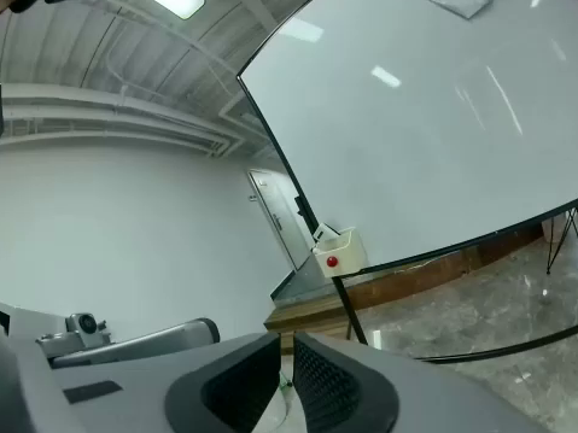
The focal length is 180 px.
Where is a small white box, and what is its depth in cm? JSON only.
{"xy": [340, 255], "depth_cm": 52.3}
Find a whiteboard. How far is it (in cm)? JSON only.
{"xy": [426, 128], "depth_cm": 33.6}
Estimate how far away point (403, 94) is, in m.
0.333
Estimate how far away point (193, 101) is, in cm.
177.3
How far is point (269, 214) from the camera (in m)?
3.277
